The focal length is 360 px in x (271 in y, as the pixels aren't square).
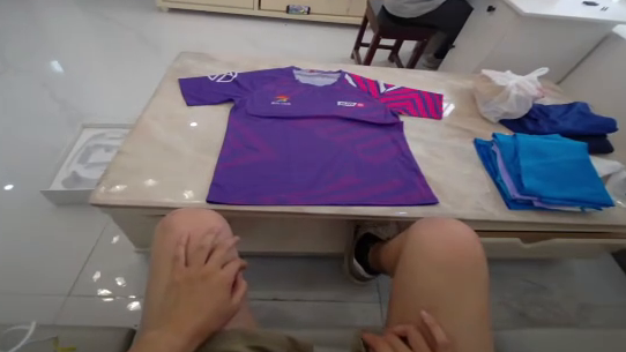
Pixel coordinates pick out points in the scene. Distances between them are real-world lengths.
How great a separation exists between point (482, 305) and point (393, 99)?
2.431 ft

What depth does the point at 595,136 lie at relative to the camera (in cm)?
100.2

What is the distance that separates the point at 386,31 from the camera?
5.097 feet

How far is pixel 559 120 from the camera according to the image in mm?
1001

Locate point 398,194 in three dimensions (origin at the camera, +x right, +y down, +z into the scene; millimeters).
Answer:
(187, 46, 827)

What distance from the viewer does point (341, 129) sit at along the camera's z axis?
0.934 meters

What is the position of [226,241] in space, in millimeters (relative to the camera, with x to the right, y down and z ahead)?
(-133, 125, 596)

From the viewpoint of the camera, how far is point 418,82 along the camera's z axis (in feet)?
3.724

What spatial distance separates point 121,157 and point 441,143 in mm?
796

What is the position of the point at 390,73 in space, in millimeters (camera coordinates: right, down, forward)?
(268, -461, 1162)

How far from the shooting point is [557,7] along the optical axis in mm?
1147

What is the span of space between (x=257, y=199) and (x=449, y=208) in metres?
0.415

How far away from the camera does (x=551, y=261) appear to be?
135.0 cm

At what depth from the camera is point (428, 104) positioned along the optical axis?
41.75 inches

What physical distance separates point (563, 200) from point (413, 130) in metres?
0.399

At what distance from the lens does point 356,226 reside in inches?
40.49

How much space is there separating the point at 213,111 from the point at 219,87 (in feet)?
0.442
